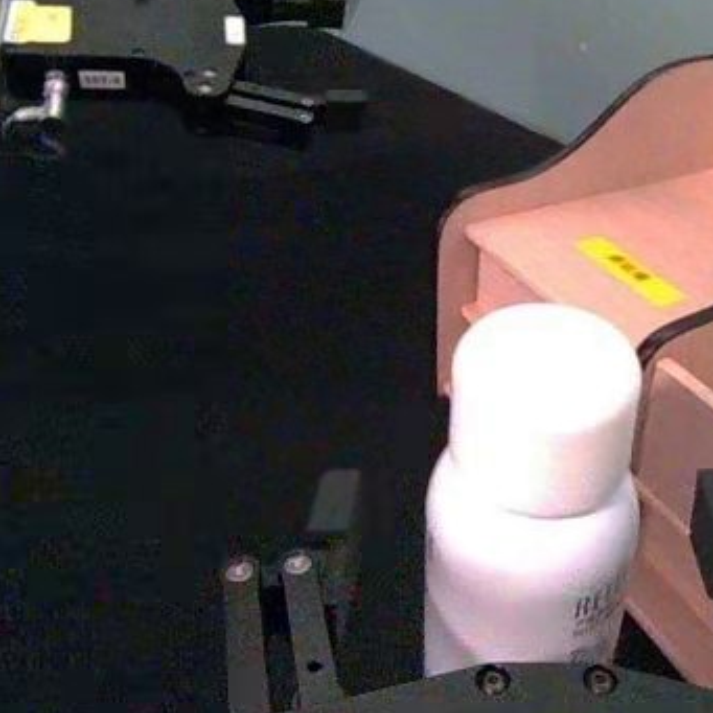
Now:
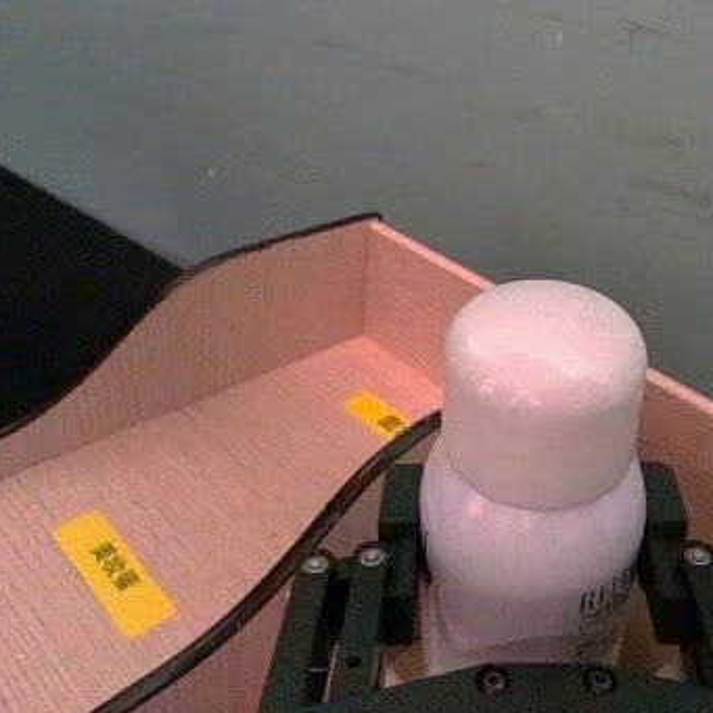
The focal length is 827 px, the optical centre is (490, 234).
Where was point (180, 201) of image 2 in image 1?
[547, 75]
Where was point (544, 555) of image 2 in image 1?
moved
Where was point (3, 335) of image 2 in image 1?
[415, 170]
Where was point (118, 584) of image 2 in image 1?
[636, 277]
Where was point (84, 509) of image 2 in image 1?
[590, 234]
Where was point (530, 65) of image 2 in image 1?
out of view
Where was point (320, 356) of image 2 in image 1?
out of view
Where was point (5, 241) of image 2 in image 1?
[394, 107]
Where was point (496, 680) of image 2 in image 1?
on the gripper
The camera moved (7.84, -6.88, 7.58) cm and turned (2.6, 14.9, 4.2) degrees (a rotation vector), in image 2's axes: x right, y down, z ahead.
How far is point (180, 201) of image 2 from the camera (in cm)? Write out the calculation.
In image 1: (547, 75)
Lens distortion: small
Without the rotation = (547, 75) rotated by (-2.6, -14.9, -4.2) degrees = (320, 116)
Shift in x = 320 - 180 = 140 px
Pixels from centre = 320 - 490 = -170 px
Depth = (focal length × move right - pixels from centre × move ahead) / shift = (827 × 7.84 - (-170) × 7.58) / 140 = (6483.68 - (-1288.6)) / 140 = 7772.28 / 140 = 55.5 cm
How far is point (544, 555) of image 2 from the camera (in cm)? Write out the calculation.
In image 1: it moved, so can't triangulate
Estimated depth ≈ 13.4 cm
